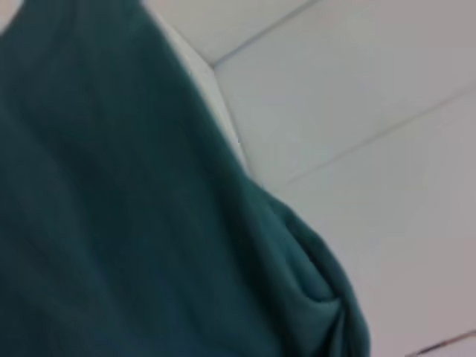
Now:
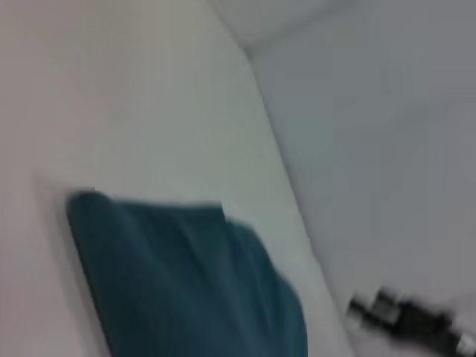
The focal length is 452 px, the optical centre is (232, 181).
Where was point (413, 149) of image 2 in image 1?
[382, 146]
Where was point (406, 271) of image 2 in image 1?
[385, 284]
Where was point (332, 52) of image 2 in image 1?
[290, 44]
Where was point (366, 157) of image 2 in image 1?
[333, 158]
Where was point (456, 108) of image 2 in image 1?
[425, 96]
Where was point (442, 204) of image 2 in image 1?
[418, 206]
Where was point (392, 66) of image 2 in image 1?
[354, 55]
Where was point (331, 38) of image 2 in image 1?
[287, 28]
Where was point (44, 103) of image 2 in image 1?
out of view
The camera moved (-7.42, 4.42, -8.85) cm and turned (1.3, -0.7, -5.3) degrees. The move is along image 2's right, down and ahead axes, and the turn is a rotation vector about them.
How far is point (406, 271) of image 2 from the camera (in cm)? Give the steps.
Same point in image 1: (385, 284)
Lens distortion: small
With the camera's turn undone = (385, 284) rotated by (-1.3, 0.7, 5.3) degrees = (381, 309)
Shift in y = 309 - 271 = 38 px
Pixels from centre = 309 - 181 = 128 px
Depth = (focal length * move down - pixels from centre * move ahead) / shift = (452 * 4.42 - 128 * (-8.85)) / 38 = (1997.84 - (-1132.8)) / 38 = 3130.64 / 38 = 82.4 cm
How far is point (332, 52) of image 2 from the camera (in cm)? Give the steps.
Same point in image 1: (290, 44)
Lens distortion: small
With the camera's turn undone = (290, 44) rotated by (-1.3, 0.7, 5.3) degrees = (307, 61)
Shift in x = 307 - 332 = -25 px
Pixels from centre = 307 - 232 = 75 px
Depth = (focal length * move right - pixels from centre * move ahead) / shift = (452 * (-7.42) - 75 * (-8.85)) / (-25) = (-3353.84 - (-663.75)) / (-25) = -2690.09 / (-25) = 107.6 cm
